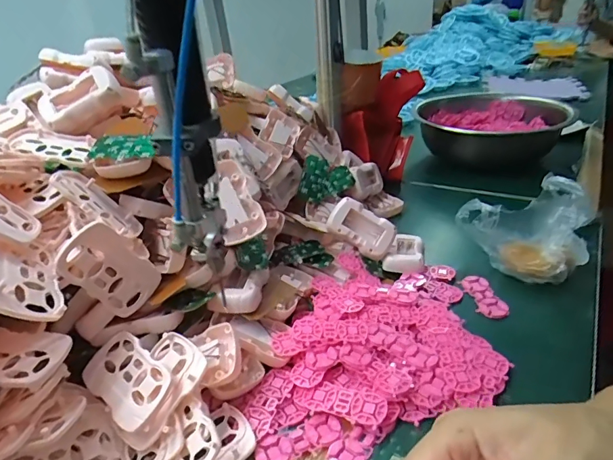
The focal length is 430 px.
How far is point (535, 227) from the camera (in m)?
0.52
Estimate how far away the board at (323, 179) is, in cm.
65.5
